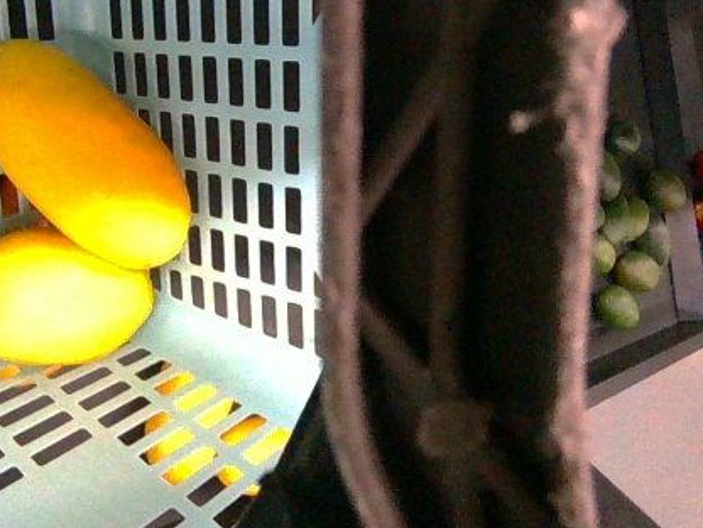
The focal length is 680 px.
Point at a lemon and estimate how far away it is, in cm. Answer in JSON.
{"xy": [38, 300], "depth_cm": 27.6}
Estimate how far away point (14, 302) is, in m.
0.274
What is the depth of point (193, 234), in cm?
31.4
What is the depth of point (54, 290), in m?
0.280
